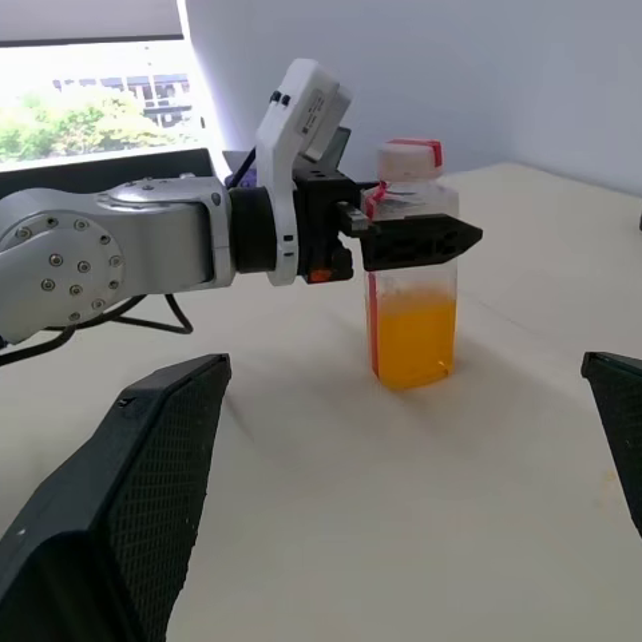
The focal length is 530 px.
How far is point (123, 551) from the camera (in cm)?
6.0
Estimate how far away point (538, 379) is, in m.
0.357
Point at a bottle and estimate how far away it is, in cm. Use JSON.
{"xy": [412, 300], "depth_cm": 32.4}
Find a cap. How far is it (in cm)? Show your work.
Location: (407, 159)
Edge pixels: (379, 160), (442, 160)
Size in pixels = 442 − 379 = 63 px
Physical size ≈ 3.4 cm
Depth = focal length × physical size / size in pixels = 530 × 3.4 / 63 = 28.6 cm
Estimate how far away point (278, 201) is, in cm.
27.3
